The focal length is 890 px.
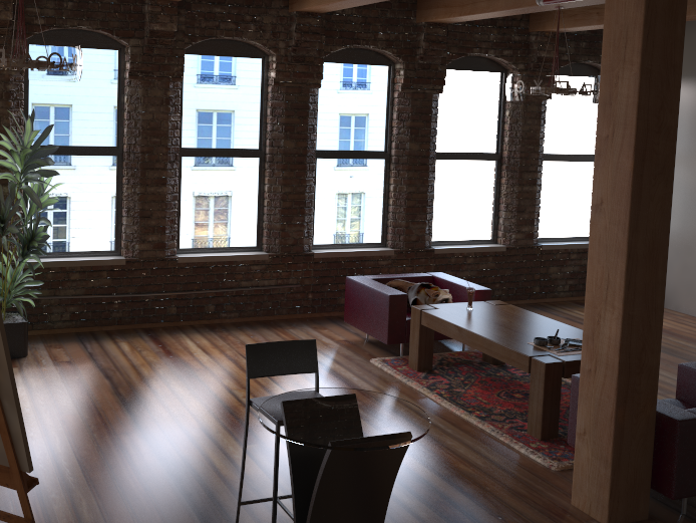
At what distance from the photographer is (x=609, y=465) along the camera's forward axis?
4985 millimetres

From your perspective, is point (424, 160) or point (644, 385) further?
point (424, 160)

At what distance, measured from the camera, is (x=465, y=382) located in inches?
291

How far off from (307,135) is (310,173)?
40cm

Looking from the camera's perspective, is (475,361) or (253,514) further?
(475,361)

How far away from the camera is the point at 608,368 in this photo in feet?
16.2

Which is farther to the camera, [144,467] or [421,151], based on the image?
[421,151]

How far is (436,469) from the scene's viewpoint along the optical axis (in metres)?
5.66

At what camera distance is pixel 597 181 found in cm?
493

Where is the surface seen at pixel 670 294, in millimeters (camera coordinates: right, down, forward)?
(3747, 370, 10692)

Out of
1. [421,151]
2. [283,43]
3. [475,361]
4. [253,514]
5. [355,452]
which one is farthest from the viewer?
[421,151]

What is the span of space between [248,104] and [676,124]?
5.02 meters

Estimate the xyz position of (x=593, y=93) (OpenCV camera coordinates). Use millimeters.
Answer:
(2023, -1387, 7393)

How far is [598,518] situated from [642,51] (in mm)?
2523

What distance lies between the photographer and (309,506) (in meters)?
3.88

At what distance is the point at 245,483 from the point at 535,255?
6.14 m

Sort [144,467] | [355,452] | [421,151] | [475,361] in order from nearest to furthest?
[355,452] < [144,467] < [475,361] < [421,151]

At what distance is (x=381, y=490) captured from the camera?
3.80 metres

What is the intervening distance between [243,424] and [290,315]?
10.2ft

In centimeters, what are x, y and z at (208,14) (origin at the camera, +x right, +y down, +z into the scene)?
(-134, -236, 829)

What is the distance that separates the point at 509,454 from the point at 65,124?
195 inches

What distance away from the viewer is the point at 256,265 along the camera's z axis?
9.02 meters

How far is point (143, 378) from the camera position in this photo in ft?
23.2
